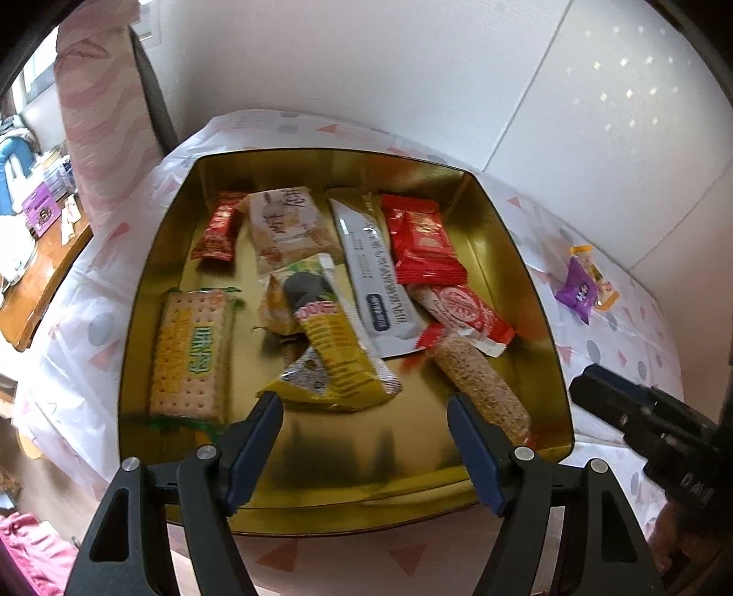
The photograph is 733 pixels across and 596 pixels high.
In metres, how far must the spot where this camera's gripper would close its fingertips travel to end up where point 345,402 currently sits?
0.027

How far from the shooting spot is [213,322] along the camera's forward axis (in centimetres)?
16.6

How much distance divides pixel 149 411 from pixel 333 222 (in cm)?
21.4

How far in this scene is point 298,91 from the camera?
1.052 ft

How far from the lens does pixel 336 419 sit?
0.174 m

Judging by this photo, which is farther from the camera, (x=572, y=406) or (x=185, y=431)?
(x=572, y=406)

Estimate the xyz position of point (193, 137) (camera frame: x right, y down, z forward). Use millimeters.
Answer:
(-240, -251, 279)

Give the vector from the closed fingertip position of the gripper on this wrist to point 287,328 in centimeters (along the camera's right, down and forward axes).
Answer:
(-4.7, -2.8, 3.7)

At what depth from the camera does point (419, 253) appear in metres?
0.220

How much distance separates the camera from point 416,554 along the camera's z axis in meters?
0.138

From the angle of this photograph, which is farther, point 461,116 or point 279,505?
point 461,116

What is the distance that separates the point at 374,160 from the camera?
0.239 meters

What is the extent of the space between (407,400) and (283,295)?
109mm

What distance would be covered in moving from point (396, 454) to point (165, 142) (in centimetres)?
58.5

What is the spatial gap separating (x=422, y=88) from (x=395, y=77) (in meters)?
0.040

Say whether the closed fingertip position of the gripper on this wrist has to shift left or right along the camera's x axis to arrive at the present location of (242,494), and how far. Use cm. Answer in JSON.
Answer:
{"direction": "left", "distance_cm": 3.5}

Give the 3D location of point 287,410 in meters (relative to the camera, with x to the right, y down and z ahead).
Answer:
(-0.050, 0.060, 0.170)

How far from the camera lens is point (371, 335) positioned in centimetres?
20.0

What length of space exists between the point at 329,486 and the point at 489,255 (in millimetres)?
231

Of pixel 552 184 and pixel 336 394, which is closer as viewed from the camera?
pixel 336 394

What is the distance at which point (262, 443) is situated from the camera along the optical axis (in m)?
0.086

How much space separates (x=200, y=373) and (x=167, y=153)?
1.553ft

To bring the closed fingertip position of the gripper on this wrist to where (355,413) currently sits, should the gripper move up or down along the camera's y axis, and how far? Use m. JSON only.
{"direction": "down", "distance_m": 0.029}

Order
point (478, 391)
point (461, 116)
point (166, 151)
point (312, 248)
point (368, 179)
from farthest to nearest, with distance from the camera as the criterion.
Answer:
point (166, 151)
point (461, 116)
point (368, 179)
point (312, 248)
point (478, 391)

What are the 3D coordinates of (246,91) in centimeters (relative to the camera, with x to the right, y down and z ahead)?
(-19.6, -37.2, 32.2)

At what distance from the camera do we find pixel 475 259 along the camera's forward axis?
0.261m

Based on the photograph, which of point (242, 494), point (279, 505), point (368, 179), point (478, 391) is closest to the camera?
point (242, 494)
